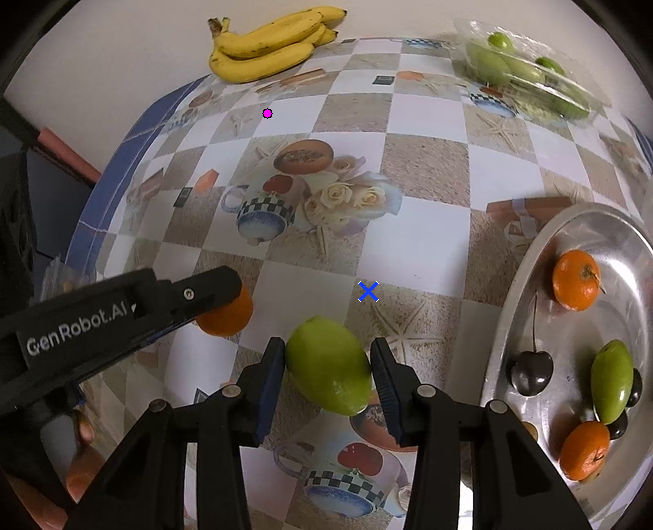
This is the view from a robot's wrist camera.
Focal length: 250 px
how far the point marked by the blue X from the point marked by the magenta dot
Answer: about 22.3 centimetres
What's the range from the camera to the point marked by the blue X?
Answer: about 14.8 centimetres
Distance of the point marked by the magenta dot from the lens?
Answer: about 22.5 centimetres
